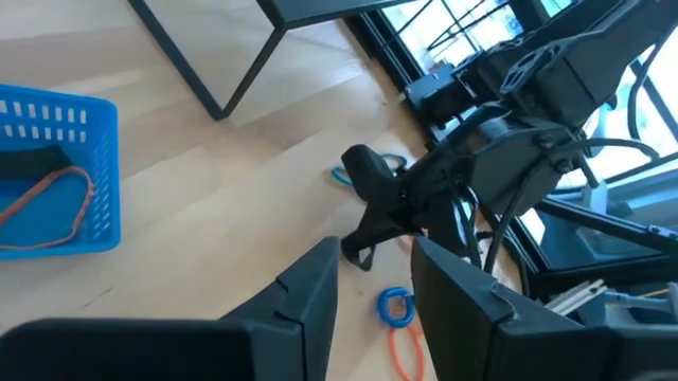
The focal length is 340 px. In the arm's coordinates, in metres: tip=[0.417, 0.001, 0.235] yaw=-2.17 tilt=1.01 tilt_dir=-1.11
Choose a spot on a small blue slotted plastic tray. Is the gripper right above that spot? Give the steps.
Small blue slotted plastic tray: at (48, 118)
Where the gripper would land: (177, 324)
Error right in the picture ≈ -0.125 m
Error up in the picture ≈ 0.129 m
Picture right, in the arm's axes = (cos(yaw), sin(yaw)) = (cos(-2.17), sin(-2.17)) = (-0.564, -0.826)
Picture up, in the arm's axes = (-sin(yaw), cos(yaw)) = (0.826, -0.564)
Move = error right × picture right + error up × picture up = -0.125 × (-0.564, -0.826) + 0.129 × (0.826, -0.564) = (0.177, 0.030) m
New position = tip + move = (0.417, 0.001) + (0.177, 0.030) = (0.594, 0.031) m
Distance to move = √(0.177² + 0.030²) = 0.180 m
Lined up (within 0.02 m)? 0.180 ≥ 0.02, so no
